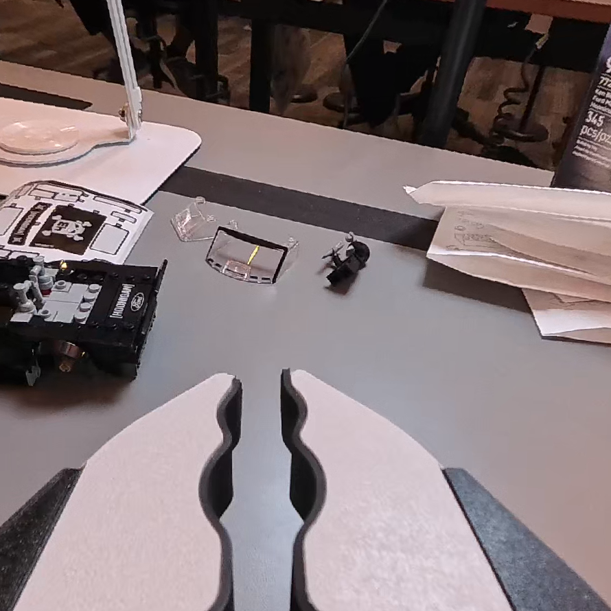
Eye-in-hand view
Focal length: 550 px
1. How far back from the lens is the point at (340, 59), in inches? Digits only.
142.1
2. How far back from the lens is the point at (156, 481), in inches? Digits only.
3.4
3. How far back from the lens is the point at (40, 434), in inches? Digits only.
8.8
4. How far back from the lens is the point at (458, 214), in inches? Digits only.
16.7
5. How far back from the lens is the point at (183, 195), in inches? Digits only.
16.6
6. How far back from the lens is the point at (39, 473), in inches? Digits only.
8.1
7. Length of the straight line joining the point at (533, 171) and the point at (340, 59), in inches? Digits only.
131.0
